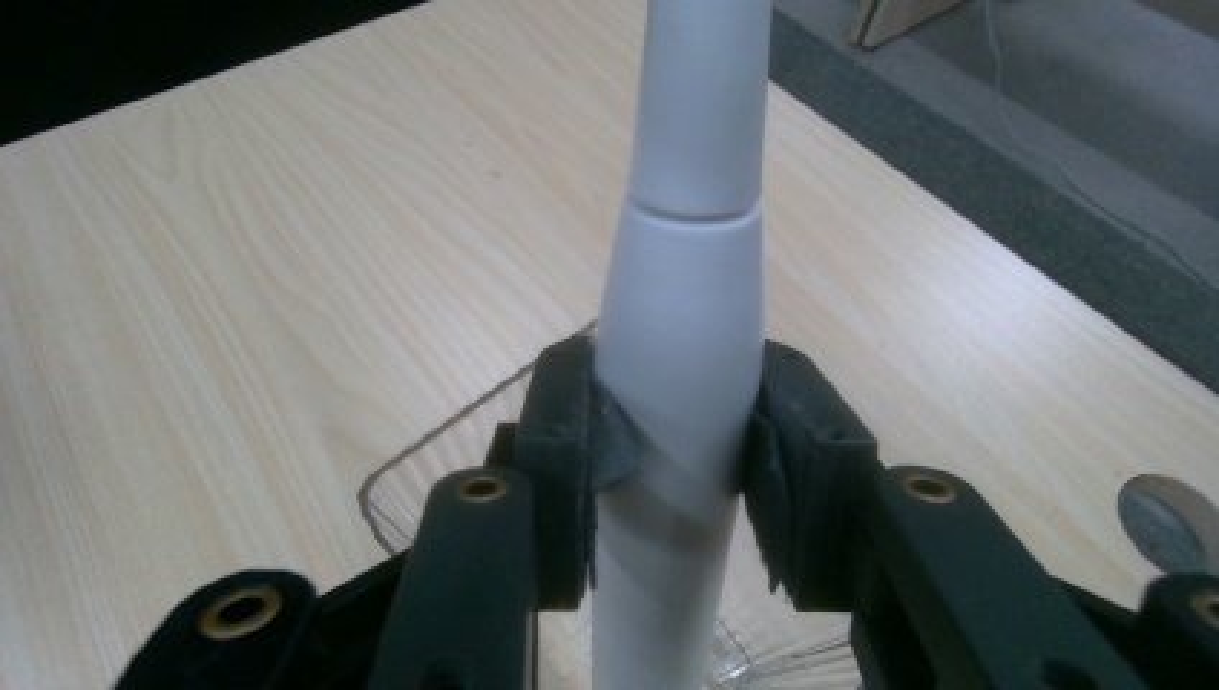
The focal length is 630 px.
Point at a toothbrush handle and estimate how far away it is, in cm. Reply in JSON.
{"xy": [677, 357], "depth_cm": 8.4}
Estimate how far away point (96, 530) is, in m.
0.251
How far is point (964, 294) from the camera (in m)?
0.341
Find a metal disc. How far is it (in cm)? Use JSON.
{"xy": [1171, 518], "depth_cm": 28.8}
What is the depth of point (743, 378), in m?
0.088
